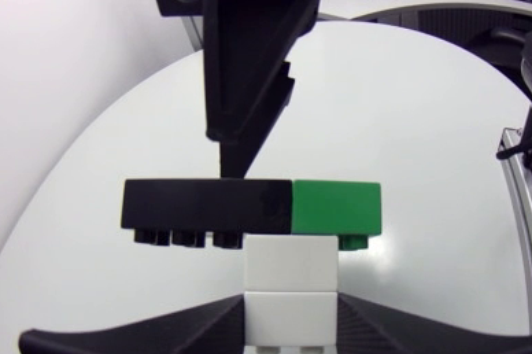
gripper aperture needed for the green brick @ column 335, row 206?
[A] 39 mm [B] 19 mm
[B]
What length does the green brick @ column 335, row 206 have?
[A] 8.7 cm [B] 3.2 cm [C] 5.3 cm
[B]
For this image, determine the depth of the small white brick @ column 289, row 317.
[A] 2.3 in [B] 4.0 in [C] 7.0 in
[B]
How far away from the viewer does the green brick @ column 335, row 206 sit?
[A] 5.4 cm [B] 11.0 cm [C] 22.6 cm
[B]
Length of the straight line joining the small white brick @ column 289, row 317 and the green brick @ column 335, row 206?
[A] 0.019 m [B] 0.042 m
[B]
